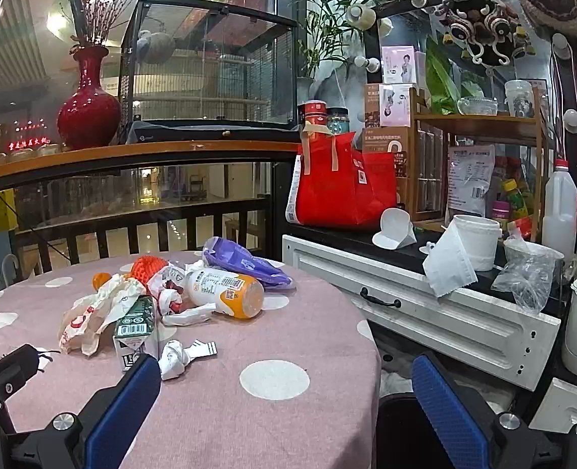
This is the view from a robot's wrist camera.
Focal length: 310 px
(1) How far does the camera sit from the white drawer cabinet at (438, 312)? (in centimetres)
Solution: 55.0 centimetres
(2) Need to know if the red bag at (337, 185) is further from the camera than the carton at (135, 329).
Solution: Yes
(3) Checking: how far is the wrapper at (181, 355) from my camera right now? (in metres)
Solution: 0.288 metres
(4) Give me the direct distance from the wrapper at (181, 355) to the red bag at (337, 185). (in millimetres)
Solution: 624 millimetres
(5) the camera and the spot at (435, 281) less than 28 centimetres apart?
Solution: No
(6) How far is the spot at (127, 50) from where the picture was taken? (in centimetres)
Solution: 77.2 centimetres
